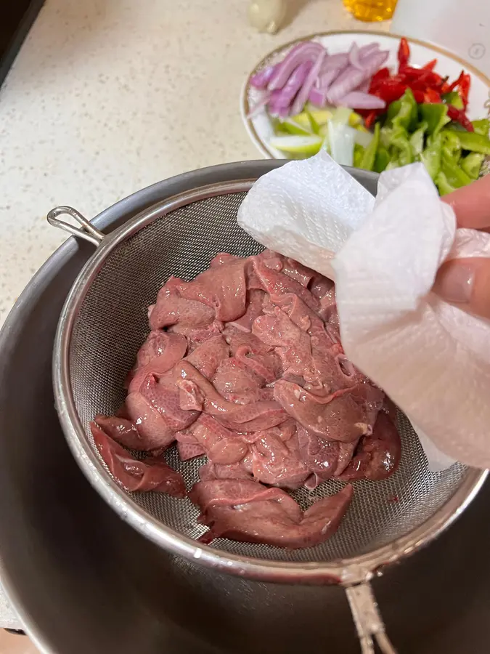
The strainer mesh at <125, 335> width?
Best guess: 193 mm.
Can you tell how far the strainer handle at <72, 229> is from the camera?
I'd say 315 mm.
